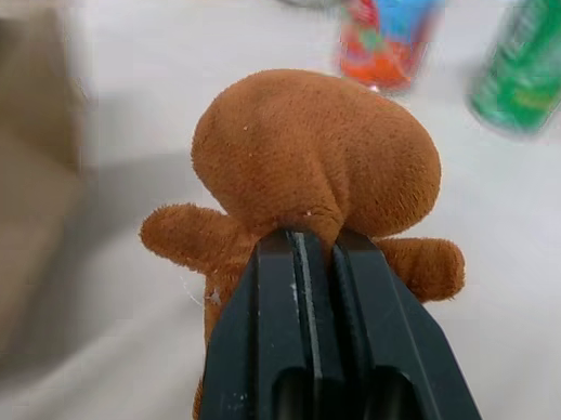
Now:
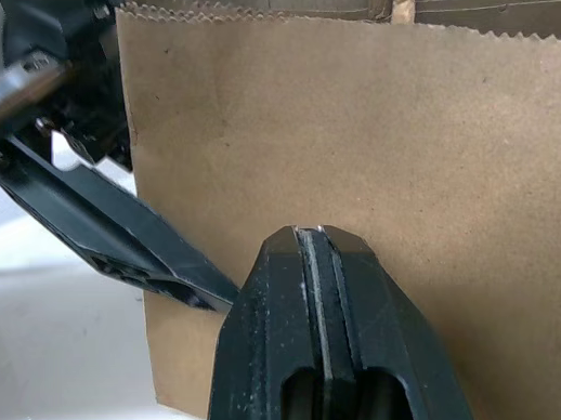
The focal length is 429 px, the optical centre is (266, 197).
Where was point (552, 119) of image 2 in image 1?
out of view
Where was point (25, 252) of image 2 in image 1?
out of view
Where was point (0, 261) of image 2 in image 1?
out of view
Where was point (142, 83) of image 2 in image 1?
out of view
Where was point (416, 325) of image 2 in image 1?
on the gripper
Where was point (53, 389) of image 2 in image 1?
out of view
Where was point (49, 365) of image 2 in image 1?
out of view
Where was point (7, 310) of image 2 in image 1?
out of view
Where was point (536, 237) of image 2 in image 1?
out of view
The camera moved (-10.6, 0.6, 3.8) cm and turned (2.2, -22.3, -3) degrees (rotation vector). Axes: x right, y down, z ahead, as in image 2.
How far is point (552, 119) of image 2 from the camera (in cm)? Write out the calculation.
Same point in image 1: out of view, so can't triangulate
Estimated depth ≈ 7.1 cm
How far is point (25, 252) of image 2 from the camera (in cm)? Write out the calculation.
Same point in image 1: out of view, so can't triangulate
Estimated depth ≈ 22.4 cm
